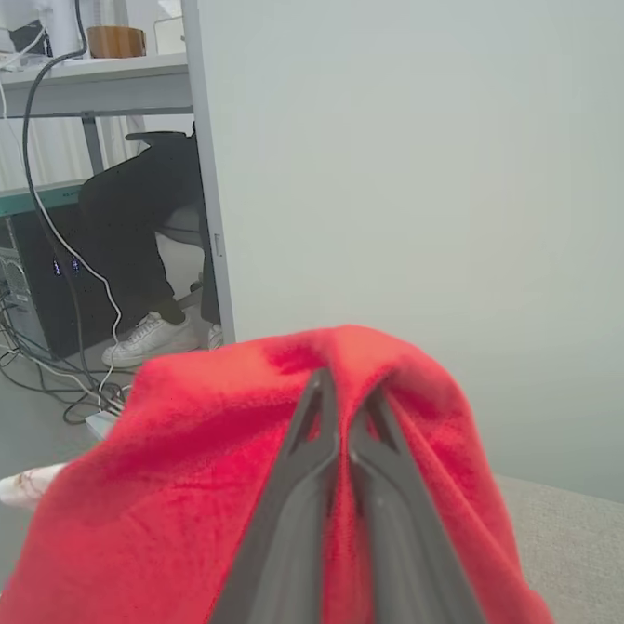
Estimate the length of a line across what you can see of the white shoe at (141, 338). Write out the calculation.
Real size ~ 26.0 cm
Endpoints: (104, 349), (191, 325)
Size in pixels = sqrt((191 - 104)**2 + (349 - 325)**2) = 90 px
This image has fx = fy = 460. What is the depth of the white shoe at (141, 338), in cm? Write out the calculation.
Depth = focal length * real size / size in pixels = 460 * 26.0 / 90 = 132.9 cm
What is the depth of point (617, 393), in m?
0.606
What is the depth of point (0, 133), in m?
1.437
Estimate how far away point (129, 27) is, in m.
0.755
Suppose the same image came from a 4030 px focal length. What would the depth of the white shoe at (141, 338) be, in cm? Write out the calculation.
Depth = focal length * real size / size in pixels = 4030 * 26.0 / 90 = 1164.2 cm
